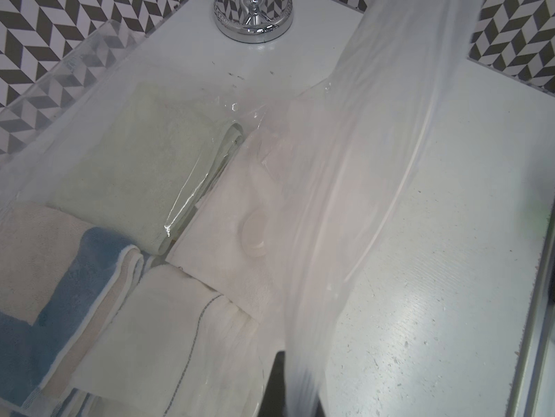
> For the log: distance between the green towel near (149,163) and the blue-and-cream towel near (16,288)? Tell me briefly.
~204 mm
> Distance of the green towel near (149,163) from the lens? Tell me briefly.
Looks like 323 mm.
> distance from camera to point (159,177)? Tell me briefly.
314 mm.
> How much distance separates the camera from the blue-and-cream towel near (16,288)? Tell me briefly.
It's about 259 mm away.
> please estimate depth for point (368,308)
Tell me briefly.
The depth is 275 mm.
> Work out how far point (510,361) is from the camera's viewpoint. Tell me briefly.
The depth is 261 mm.
